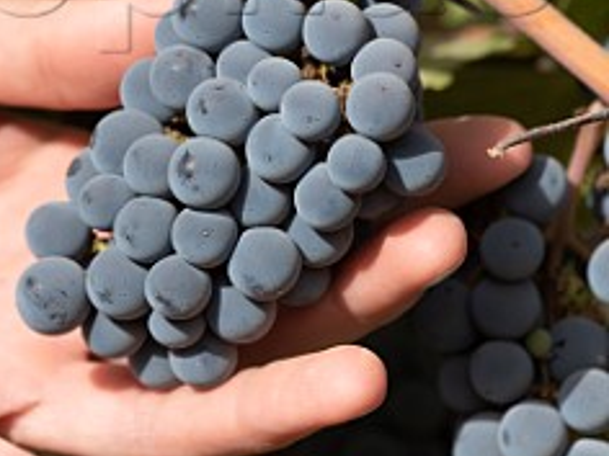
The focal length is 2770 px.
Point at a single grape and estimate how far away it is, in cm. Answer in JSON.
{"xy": [52, 294], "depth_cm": 52.3}
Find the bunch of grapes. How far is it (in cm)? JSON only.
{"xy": [243, 137], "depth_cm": 51.1}
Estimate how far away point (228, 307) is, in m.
0.52
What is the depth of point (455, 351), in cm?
55.0
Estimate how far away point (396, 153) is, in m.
0.51
